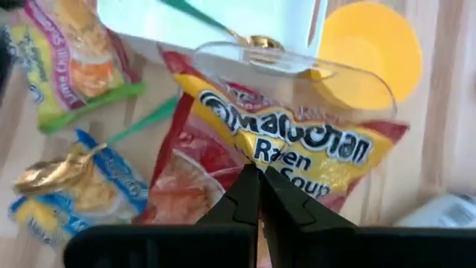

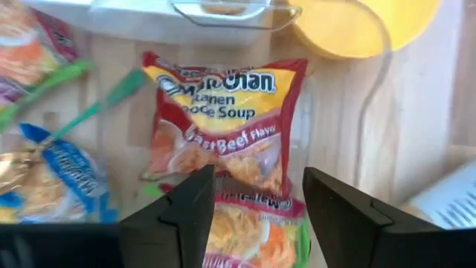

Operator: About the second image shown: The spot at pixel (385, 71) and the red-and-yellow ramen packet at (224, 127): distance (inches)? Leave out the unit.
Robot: 6.6
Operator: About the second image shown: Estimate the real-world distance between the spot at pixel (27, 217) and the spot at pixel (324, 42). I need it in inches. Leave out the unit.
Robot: 10.9
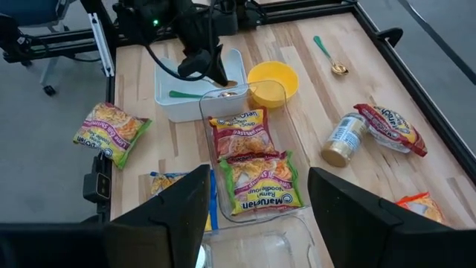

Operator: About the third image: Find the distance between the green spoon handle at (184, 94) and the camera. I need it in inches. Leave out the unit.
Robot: 23.3
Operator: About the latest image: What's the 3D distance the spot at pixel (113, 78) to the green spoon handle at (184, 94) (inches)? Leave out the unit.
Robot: 8.1
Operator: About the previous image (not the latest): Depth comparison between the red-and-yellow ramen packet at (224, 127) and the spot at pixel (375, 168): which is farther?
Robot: spot at pixel (375, 168)
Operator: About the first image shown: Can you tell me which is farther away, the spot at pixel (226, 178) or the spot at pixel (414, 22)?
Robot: spot at pixel (414, 22)
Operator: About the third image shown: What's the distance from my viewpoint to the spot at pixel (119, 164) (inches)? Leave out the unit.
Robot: 19.5
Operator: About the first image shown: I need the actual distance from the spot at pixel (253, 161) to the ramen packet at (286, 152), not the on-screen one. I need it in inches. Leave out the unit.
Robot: 0.7
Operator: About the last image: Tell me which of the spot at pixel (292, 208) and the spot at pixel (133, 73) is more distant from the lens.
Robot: spot at pixel (133, 73)
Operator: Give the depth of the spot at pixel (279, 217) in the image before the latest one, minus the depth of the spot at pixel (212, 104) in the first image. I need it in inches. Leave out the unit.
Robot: 3.4
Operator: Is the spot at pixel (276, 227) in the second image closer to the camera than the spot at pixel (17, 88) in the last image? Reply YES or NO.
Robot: YES.
